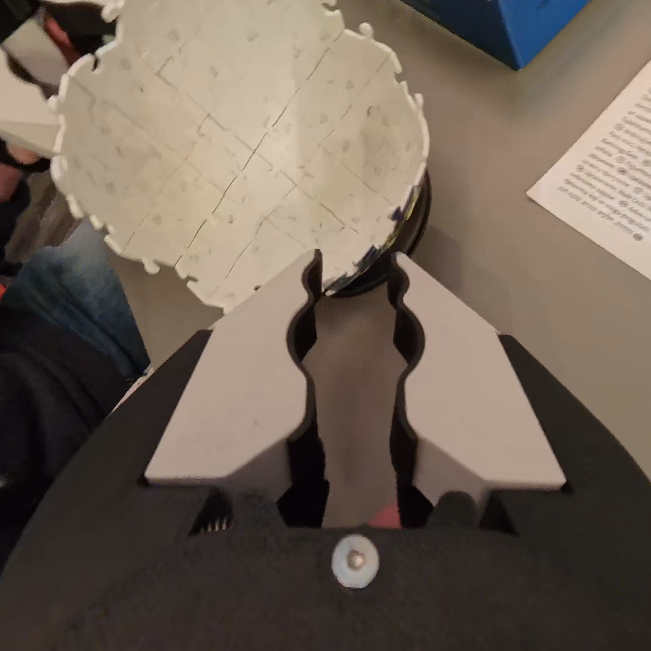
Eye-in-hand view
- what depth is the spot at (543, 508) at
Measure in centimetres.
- About 6.0 centimetres.
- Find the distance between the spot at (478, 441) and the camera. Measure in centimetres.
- The spot at (478, 441) sits about 6.9 centimetres away.
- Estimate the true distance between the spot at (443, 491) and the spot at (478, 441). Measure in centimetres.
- About 1.1 centimetres apart.
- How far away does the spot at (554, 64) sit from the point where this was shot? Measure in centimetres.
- Maybe 14.9 centimetres.
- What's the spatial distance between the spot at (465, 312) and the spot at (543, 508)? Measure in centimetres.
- Approximately 5.1 centimetres.
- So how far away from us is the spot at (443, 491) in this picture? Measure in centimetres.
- The spot at (443, 491) sits about 7.1 centimetres away.
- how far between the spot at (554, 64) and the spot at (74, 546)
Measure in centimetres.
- I'd say 21.2 centimetres.
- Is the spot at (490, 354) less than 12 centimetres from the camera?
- Yes
